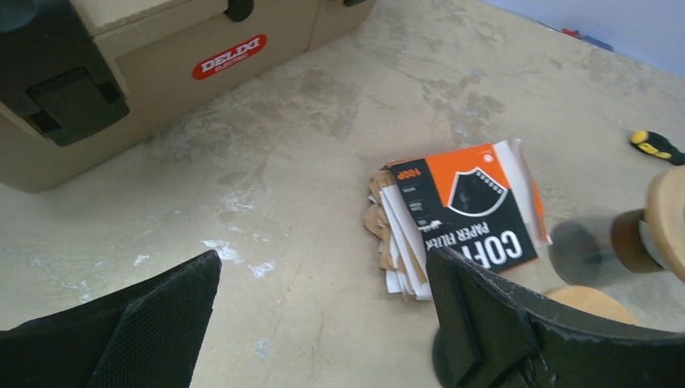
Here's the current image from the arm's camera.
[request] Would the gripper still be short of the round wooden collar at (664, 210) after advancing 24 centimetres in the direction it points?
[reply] no
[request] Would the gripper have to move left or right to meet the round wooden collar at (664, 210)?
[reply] right
